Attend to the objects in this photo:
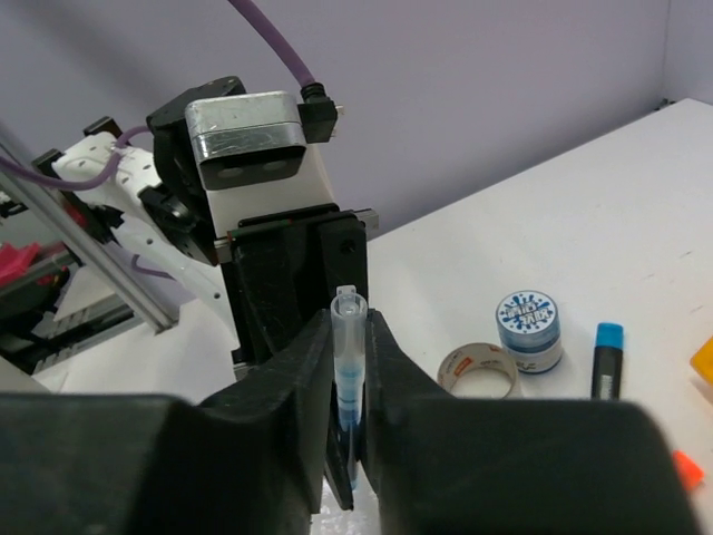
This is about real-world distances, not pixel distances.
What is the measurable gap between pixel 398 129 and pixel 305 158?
557mm

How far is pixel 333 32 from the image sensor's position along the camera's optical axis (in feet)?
2.005

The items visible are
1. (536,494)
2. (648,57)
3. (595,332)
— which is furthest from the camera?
(648,57)

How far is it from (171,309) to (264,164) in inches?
27.41

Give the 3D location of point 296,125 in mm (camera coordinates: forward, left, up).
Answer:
(169, 27, 54)

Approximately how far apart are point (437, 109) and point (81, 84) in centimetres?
50.9

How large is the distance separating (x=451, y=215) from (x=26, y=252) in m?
1.152

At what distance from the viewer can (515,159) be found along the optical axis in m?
0.807

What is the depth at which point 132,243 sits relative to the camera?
49.7 cm

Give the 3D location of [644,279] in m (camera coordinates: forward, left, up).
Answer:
(0.522, -0.336, -0.018)

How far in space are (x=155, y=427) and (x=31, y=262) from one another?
1.437 meters

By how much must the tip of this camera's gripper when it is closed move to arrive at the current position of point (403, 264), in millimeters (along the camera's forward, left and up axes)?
(544, -65, 18)

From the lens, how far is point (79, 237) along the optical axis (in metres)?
0.636

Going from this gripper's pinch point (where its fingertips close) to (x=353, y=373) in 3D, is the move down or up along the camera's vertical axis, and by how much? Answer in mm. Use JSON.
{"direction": "down", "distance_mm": 18}

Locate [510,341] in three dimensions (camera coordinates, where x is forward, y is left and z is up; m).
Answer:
(0.462, -0.153, -0.082)

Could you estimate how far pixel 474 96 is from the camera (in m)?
0.718

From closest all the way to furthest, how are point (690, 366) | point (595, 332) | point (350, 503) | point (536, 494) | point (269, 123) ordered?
point (536, 494) → point (269, 123) → point (350, 503) → point (690, 366) → point (595, 332)

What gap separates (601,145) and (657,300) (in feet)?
1.156

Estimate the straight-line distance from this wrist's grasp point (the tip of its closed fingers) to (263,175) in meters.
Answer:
0.076

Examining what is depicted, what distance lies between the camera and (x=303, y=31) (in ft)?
1.970

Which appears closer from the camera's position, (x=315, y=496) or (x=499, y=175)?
(x=315, y=496)

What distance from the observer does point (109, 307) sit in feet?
2.973

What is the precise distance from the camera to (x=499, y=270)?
615 mm

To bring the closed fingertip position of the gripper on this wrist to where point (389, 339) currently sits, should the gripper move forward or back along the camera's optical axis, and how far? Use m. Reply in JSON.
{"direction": "back", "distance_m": 0.036}

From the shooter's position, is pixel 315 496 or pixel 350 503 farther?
pixel 350 503

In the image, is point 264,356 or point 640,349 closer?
point 264,356

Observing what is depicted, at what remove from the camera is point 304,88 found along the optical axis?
0.179 m
